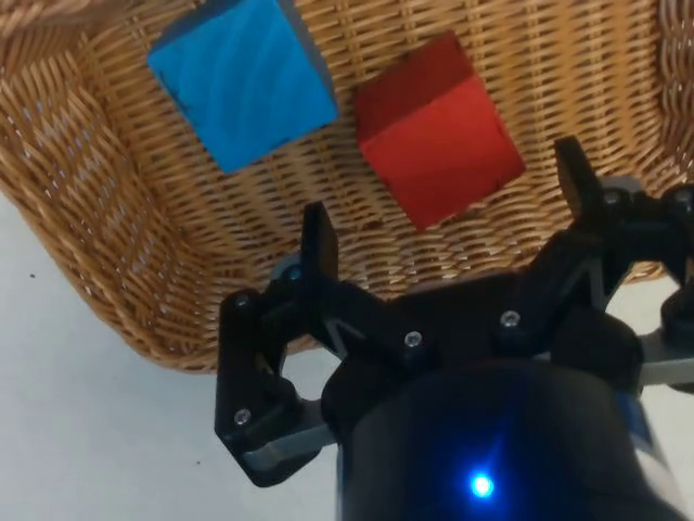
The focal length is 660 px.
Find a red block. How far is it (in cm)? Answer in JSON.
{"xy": [438, 132], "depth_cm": 24.6}
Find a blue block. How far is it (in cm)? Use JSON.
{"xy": [242, 79], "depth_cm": 23.6}
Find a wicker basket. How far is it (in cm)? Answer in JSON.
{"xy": [98, 217], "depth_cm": 28.6}
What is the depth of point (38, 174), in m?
0.258
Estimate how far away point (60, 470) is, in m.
0.471
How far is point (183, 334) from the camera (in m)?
0.326
